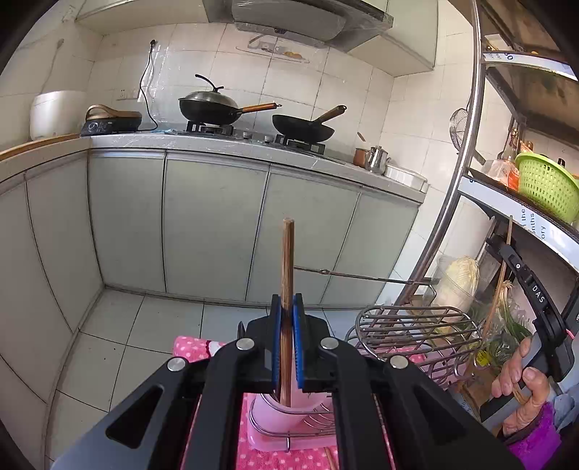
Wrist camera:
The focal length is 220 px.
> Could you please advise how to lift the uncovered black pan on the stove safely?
By its long handle
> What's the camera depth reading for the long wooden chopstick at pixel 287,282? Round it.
4 in
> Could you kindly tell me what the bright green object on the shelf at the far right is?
A plastic basket
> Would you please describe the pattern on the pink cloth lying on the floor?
It has a pattern of small, pale speckles on pink.
